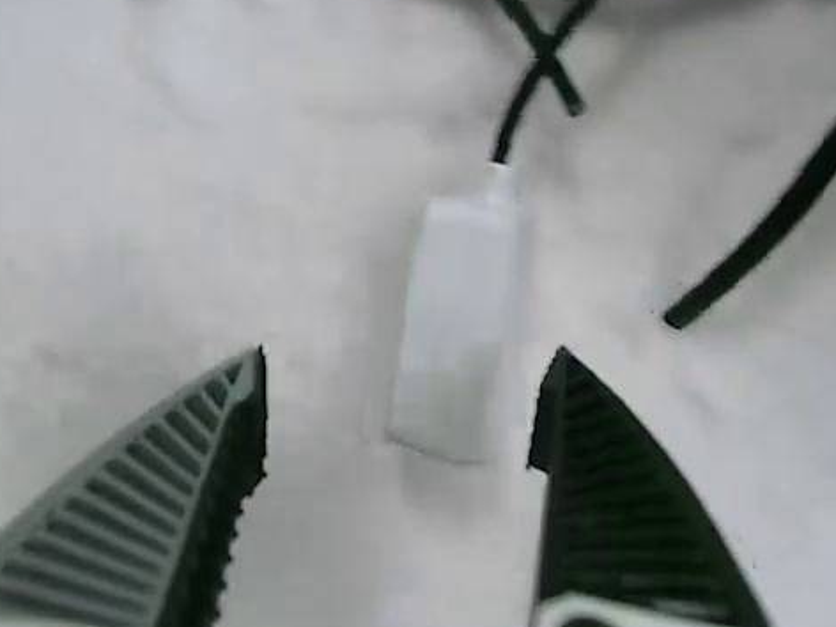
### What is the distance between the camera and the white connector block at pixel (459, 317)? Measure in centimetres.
16.7 cm

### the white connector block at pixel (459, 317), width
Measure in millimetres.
24 mm

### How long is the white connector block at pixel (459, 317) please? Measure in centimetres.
6.3 cm

